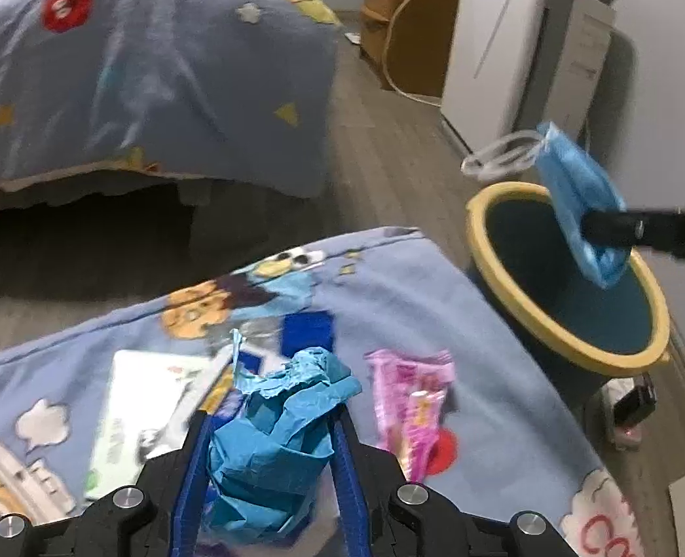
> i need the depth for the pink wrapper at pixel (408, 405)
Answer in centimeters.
The camera is 25.4 cm from the pink wrapper at pixel (408, 405).
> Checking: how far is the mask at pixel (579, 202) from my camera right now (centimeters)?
Estimated at 17.7 cm.
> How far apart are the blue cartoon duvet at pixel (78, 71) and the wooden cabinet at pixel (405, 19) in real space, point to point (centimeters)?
115.3 cm
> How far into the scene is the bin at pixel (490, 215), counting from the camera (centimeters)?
Approximately 42.5 cm.
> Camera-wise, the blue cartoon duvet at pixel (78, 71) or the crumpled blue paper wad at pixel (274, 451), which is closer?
Closer: the crumpled blue paper wad
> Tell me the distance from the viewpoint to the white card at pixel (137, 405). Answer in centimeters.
Close to 22.2 cm.
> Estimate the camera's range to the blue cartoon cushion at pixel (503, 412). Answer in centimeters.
It's about 26.9 cm away.
